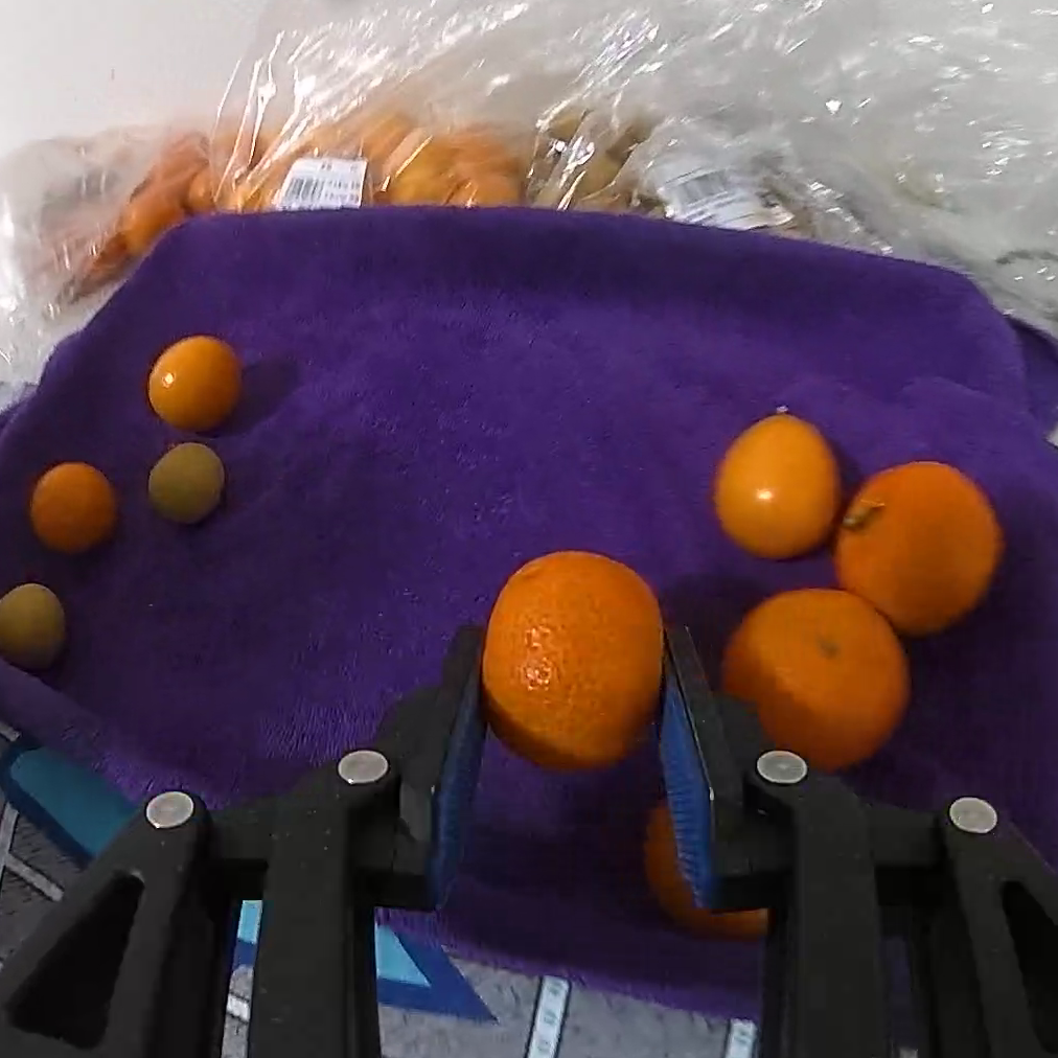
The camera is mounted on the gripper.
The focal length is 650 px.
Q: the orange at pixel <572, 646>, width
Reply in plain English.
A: roughly 2.9 cm
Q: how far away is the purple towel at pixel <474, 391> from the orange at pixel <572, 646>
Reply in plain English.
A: 12.4 cm or so.
